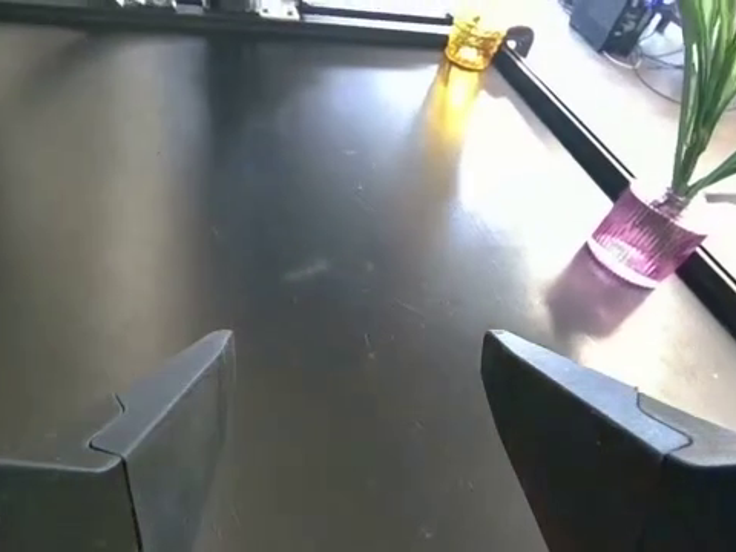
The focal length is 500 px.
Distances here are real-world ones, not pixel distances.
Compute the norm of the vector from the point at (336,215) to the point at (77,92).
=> 27.8 cm
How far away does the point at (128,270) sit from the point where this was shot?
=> 32.4 cm
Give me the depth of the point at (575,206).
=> 50.2 cm
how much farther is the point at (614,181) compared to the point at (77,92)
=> 8.3 cm
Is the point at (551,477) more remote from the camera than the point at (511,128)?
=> no
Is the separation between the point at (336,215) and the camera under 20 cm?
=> no
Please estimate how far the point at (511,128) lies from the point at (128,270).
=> 44.6 cm
